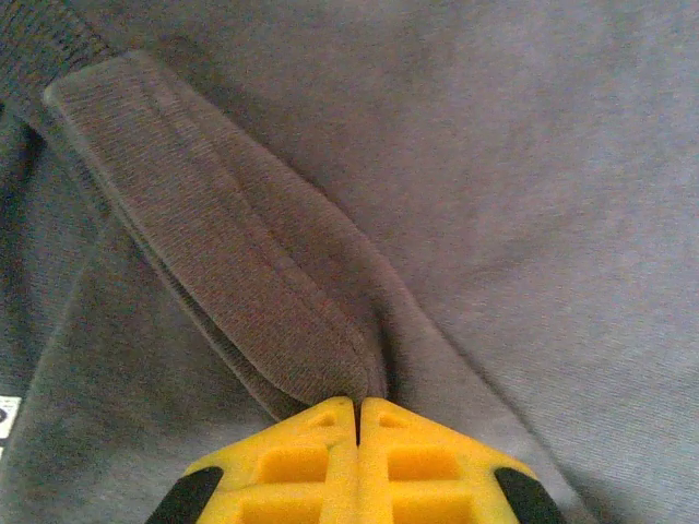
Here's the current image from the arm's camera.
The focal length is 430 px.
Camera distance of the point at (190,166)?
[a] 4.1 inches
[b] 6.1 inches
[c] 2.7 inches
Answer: a
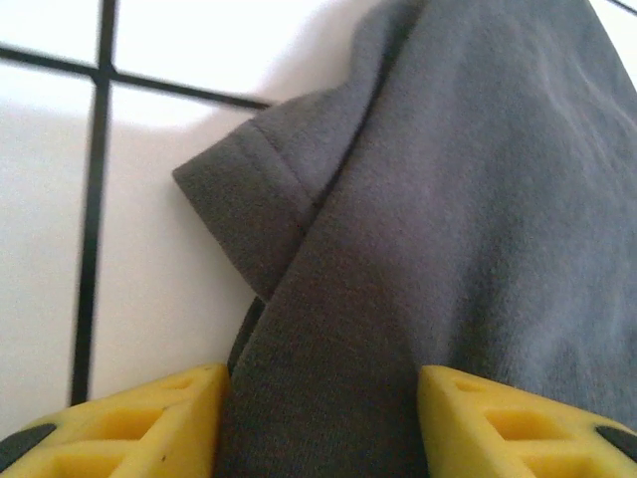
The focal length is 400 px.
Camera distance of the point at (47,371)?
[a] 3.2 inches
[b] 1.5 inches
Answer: a
